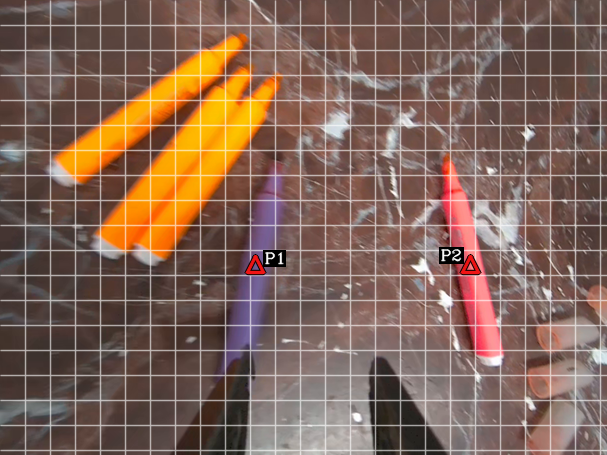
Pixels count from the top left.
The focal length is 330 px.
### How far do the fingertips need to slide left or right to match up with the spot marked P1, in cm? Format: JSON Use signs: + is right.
{"right_cm": -2.6}

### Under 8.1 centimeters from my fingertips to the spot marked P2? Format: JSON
{"value": false}

